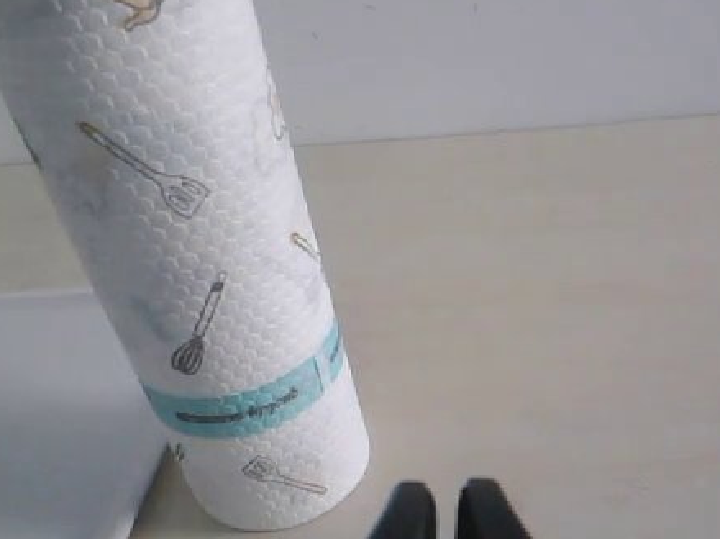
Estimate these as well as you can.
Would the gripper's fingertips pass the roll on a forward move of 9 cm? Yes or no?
no
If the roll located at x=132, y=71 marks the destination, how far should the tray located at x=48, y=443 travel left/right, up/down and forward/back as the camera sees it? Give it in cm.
right 11.0 cm / up 12.9 cm / back 17.6 cm
